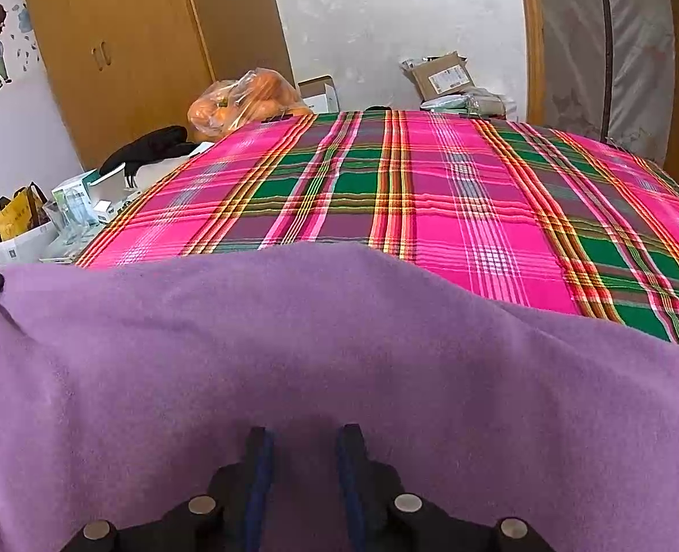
Estimate how far the point at (310, 354) lies from pixel (518, 213) in the physical scene. Use cm. Answer in a sentence.

They're about 20.4 cm apart.

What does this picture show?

A gripper is in front of a large purple cloth, with a brightly coloured plaid cover, some boxes and bags, and a wooden cabinet behind it in a room.

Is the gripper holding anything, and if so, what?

Nothing, its jaws look empty.

Out of the point at (310, 354) and pixel (319, 200), which one is the farther away? Answer in a sentence.

I'd go with pixel (319, 200).

How far into the scene is pixel (518, 213), counting from the camera (cm)? Tell me briefly.

Close to 24.8 cm.

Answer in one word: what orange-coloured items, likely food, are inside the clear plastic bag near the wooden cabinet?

Fruit

